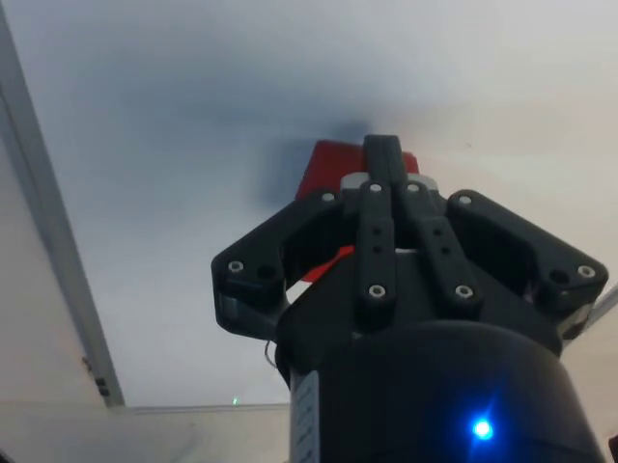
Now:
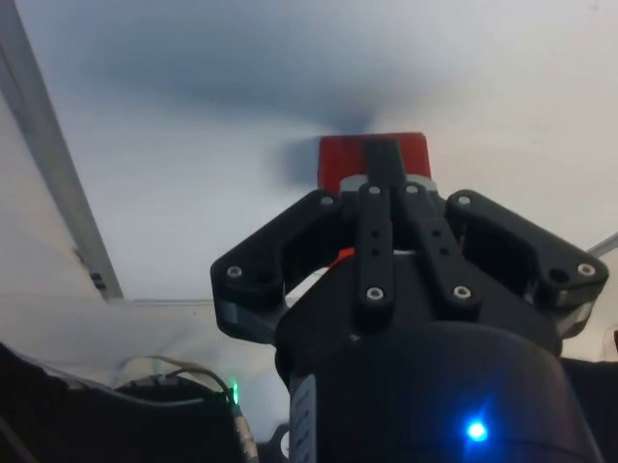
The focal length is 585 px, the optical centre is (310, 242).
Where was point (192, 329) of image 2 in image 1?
[190, 442]
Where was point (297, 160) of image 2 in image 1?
hidden
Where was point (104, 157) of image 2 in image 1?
[111, 268]
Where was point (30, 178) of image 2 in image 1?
[49, 289]
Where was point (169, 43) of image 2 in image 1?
[161, 178]
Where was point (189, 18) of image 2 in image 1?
[175, 160]
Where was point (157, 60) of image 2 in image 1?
[152, 190]
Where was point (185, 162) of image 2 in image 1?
[176, 270]
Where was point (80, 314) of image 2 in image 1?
[84, 426]
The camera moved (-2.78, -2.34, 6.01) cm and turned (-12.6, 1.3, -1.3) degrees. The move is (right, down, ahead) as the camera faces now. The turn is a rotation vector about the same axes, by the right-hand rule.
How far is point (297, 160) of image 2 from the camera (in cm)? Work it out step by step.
Same point in image 1: hidden, so can't triangulate
Estimated depth ≈ 29.8 cm
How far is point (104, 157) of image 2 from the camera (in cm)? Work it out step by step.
Same point in image 1: (111, 268)
Lens distortion: small
With the camera's turn undone = (111, 268) rotated by (12.6, -1.3, 1.3) degrees = (94, 133)
Shift in y = 133 - 157 = -24 px
Pixels from centre = 133 - 242 = -109 px
Depth = (focal length · move down - pixels from centre · move ahead) / shift = (585 · (-2.34) - (-109) · 6.01) / (-24) = (-1368.9 - (-655.09)) / (-24) = -713.81 / (-24) = 29.7 cm
